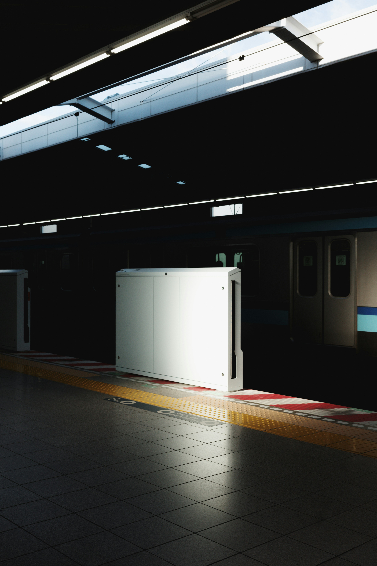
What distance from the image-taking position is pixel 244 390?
6.97 m

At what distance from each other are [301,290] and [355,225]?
1.50 metres

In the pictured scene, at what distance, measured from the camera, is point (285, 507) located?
3.38 m

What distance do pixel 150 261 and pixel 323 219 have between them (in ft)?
14.7

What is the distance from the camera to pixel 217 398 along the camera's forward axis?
6465mm

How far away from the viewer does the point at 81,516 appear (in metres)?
3.22

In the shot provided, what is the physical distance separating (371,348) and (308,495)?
4.99 meters

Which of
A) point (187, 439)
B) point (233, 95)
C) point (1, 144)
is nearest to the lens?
point (187, 439)

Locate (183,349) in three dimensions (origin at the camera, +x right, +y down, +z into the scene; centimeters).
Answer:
(-6, 93, 718)

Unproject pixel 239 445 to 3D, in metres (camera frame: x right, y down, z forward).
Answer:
(0.46, 1.48, 4.66)

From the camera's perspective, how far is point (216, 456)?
4.36 meters

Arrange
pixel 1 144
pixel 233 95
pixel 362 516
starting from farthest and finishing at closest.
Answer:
pixel 1 144 → pixel 233 95 → pixel 362 516

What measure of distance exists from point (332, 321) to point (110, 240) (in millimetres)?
6526

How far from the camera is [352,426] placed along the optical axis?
5.25 meters

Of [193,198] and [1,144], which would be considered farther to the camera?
[1,144]

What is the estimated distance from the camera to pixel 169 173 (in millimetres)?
17516

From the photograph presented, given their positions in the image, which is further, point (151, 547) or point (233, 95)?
point (233, 95)

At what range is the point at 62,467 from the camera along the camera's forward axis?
13.3ft

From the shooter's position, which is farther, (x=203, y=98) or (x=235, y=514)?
(x=203, y=98)

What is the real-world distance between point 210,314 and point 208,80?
5316 mm

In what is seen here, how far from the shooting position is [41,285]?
15.8 metres

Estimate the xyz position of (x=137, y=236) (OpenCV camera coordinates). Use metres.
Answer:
(-1.22, -1.11, 12.16)

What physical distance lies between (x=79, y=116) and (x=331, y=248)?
773 centimetres
